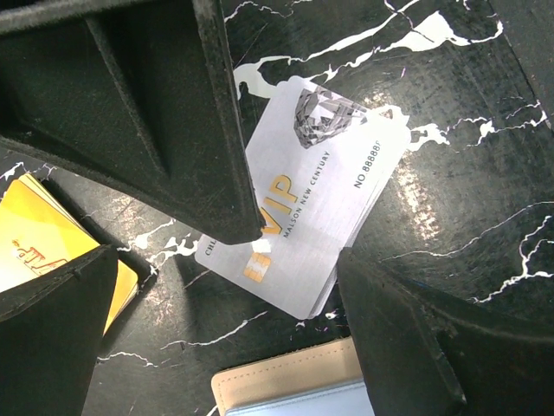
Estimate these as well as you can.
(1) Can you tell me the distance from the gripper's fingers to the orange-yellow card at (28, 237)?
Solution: Around 10.5 cm, I'd say.
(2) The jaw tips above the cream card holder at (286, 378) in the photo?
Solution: Yes.
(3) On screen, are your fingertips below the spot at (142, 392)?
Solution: No.
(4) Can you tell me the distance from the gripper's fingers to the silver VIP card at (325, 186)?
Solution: Around 4.9 cm, I'd say.
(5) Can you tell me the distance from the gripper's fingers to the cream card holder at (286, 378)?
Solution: Around 5.8 cm, I'd say.
